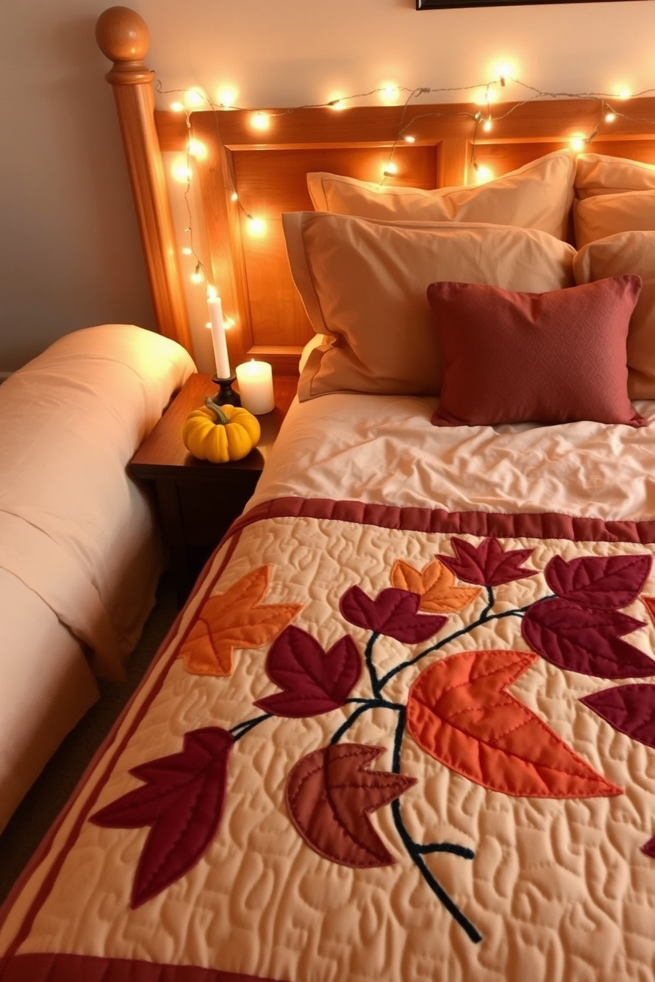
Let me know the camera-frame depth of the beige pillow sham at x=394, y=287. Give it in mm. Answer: Approx. 2080 millimeters
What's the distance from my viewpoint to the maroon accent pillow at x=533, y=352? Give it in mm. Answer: Approx. 1948 millimeters
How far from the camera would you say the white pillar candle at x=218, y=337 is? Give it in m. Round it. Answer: Approx. 2.23 meters
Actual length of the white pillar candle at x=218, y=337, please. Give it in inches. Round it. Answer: Approx. 7 inches
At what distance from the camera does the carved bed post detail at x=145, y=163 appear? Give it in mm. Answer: Approx. 2357 millimeters
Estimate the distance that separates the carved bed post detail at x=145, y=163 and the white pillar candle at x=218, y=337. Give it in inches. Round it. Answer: Approx. 19 inches
